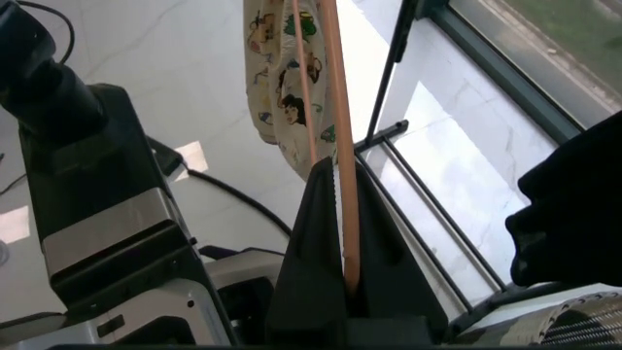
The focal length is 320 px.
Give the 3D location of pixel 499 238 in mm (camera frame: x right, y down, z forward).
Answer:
(640, 215, 1046)

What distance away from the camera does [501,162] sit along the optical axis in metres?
1.182

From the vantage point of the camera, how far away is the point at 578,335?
72.2 centimetres

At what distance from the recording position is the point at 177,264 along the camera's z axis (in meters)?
0.385

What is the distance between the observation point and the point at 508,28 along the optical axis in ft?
4.315

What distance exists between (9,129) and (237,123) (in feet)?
3.189

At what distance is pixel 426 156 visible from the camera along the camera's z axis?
1205 millimetres

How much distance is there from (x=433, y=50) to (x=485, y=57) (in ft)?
0.748

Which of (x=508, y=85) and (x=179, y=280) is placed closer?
(x=179, y=280)

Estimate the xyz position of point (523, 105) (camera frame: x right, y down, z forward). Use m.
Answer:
(0.902, -0.293, 1.304)

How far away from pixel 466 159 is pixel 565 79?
0.493 m

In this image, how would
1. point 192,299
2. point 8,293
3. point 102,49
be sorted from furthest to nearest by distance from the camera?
1. point 102,49
2. point 8,293
3. point 192,299

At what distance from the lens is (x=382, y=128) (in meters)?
1.289

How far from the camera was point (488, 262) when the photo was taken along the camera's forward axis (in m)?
1.029

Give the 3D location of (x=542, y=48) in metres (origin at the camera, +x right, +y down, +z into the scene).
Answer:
(0.920, -0.501, 1.216)

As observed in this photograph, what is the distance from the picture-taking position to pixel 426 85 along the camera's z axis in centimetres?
137.8

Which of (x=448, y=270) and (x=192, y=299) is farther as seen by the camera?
(x=448, y=270)

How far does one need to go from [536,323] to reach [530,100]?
3.353 feet

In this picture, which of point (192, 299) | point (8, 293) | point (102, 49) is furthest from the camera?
point (102, 49)

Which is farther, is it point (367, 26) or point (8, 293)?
point (367, 26)

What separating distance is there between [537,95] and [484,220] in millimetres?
623

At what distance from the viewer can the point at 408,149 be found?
122.4 centimetres

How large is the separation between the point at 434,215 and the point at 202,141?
0.943 meters
